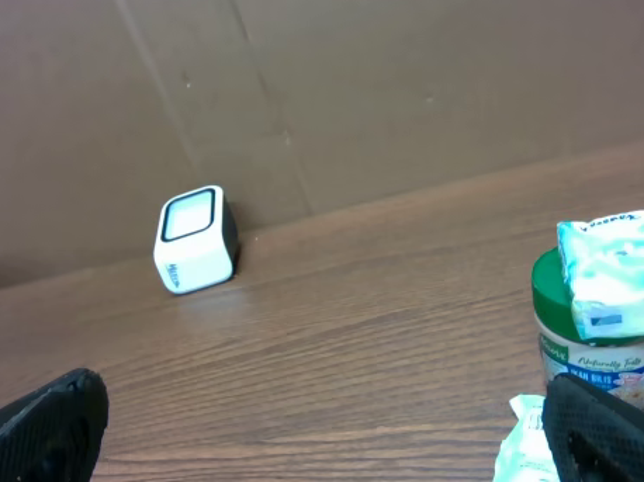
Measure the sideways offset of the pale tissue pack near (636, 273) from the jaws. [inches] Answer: Right 5.3 inches
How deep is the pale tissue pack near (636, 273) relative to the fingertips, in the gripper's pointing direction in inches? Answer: 4.0 inches
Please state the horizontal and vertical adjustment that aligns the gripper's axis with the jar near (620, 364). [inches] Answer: Right 5.5 inches, down 3.1 inches
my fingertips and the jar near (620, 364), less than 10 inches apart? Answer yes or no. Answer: Yes
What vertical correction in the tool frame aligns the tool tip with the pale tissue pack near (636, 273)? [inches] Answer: Down 1.2 inches
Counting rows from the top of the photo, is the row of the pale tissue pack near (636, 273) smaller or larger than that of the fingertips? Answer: Smaller
